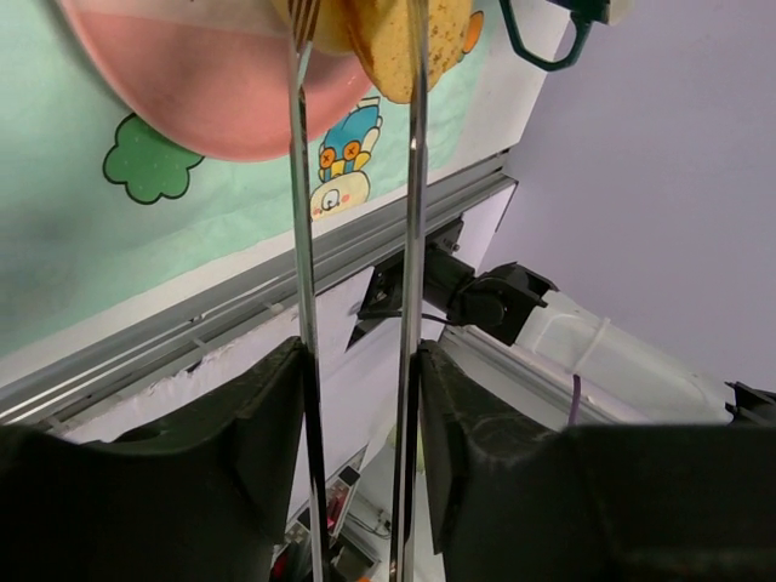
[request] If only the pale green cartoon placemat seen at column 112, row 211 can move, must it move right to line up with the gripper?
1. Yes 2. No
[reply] 1.
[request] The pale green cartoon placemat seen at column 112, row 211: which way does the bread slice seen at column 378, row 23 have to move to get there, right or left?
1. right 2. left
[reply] 2.
